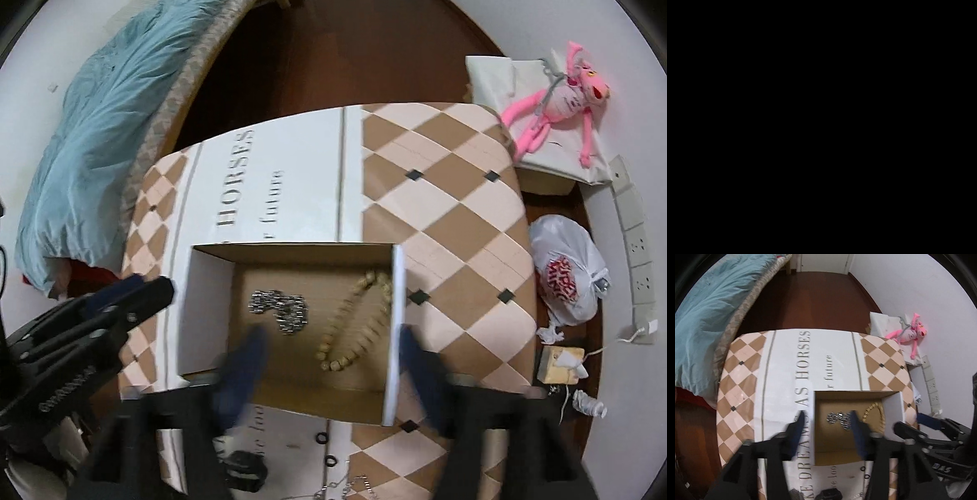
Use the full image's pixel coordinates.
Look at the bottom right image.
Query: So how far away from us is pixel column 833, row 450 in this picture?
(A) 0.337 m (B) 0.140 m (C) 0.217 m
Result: (C)
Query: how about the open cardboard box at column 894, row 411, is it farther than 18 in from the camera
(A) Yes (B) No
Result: (B)
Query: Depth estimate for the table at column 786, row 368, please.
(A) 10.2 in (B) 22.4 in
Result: (A)
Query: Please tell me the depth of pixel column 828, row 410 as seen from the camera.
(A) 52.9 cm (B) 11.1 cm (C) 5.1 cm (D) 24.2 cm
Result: (D)
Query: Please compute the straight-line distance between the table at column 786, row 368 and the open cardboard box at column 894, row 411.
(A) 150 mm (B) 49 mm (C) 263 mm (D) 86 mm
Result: (C)
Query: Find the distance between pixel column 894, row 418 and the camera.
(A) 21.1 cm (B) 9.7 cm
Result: (A)
